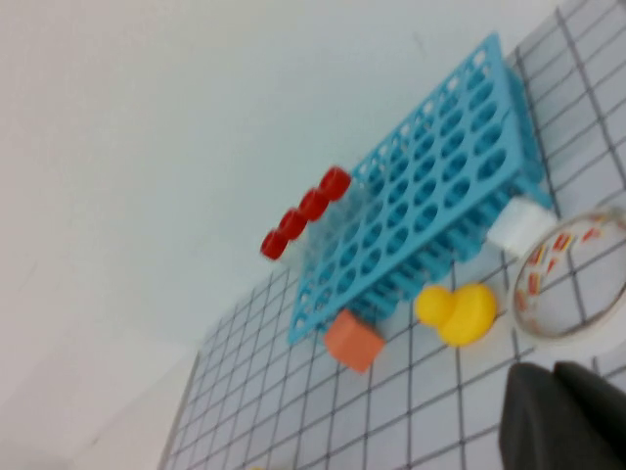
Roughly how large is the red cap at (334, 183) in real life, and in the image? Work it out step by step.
Actual size ~ 2.9 cm
Edge pixels: (326, 196), (344, 170)
Size in pixels = sqrt((344 - 326)**2 + (196 - 170)**2) = 32 px
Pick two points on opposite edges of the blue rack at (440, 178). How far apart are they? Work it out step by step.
Actual size ~ 28.8 cm
Edge pixels: (292, 343), (528, 112)
Size in pixels = sqrt((528 - 292)**2 + (343 - 112)**2) = 330 px
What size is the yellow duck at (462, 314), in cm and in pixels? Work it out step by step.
Actual size ~ 5.2 cm
Edge pixels: (418, 317), (495, 313)
Size in pixels = sqrt((495 - 418)**2 + (317 - 313)**2) = 77 px
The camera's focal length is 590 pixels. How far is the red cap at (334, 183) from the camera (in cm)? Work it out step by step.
Distance from the camera = focal length * actual size / size in pixels = 590 * 2.9 / 32 = 53.5 cm
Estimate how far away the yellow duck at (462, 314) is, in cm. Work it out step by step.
Distance from the camera = focal length * actual size / size in pixels = 590 * 5.2 / 77 = 39.8 cm
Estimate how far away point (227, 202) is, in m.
0.764
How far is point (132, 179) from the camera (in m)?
0.753
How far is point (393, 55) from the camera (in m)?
0.606
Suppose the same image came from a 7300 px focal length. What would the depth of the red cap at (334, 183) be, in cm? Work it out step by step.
Distance from the camera = focal length * actual size / size in pixels = 7300 * 2.9 / 32 = 661.6 cm
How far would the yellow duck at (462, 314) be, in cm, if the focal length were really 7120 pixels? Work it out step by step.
Distance from the camera = focal length * actual size / size in pixels = 7120 * 5.2 / 77 = 480.8 cm
